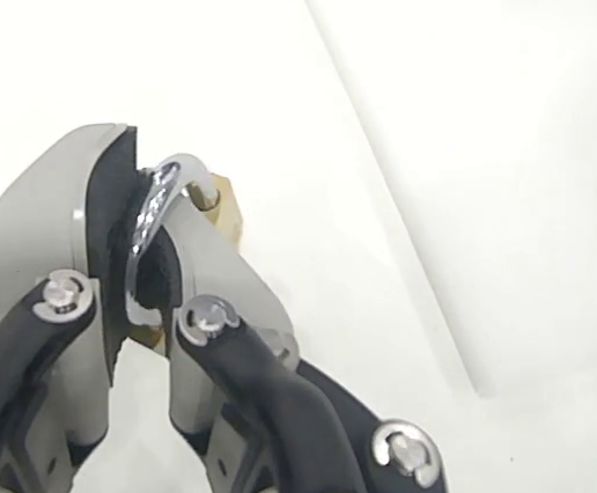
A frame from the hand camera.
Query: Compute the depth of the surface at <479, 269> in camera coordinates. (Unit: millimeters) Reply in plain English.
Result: The surface at <479, 269> lies at roughly 186mm from the camera.
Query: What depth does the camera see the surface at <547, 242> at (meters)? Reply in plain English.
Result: Relative to the camera, the surface at <547, 242> sits at a depth of 0.191m.
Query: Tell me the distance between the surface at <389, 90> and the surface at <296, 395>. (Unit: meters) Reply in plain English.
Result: In the real scene, the surface at <389, 90> and the surface at <296, 395> are separated by 0.134m, point to point.
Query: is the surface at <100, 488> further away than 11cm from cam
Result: Yep.
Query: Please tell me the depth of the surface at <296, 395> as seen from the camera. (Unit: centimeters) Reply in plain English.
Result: Along the camera's viewing axis, the surface at <296, 395> is 8.0cm out.
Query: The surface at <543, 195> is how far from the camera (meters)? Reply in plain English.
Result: Measured from the camera, the surface at <543, 195> is 0.193m away.
